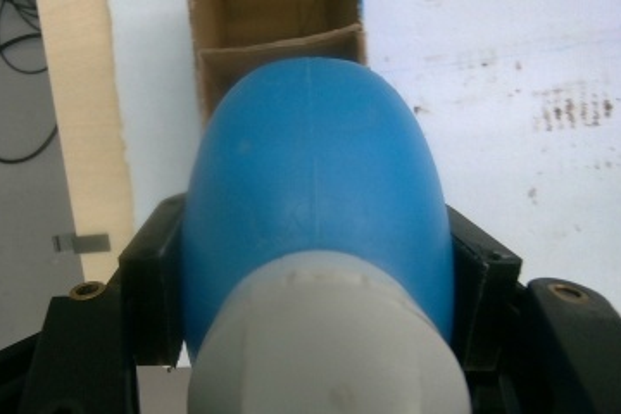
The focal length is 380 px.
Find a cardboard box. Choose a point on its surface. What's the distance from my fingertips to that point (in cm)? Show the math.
Where the fingertips would meet: pixel (295, 232), depth ≈ 11.4 cm
Cardboard box: pixel (249, 31), depth ≈ 37.0 cm
Ahead = object depth - fingertip depth = 37.0 - 11.4 = 25.6 cm
Right of the fingertips ≈ -2.4 cm
Down from the fingertips ≈ -18.1 cm
Straight-line distance = sqrt(ahead^2 + right^2 + down^2) = sqrt(25.6^2 + (-2.4)^2 + (-18.1)^2) = 31.4 cm
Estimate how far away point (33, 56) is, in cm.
105.8
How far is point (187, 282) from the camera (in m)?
0.081
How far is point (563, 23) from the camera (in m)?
0.354
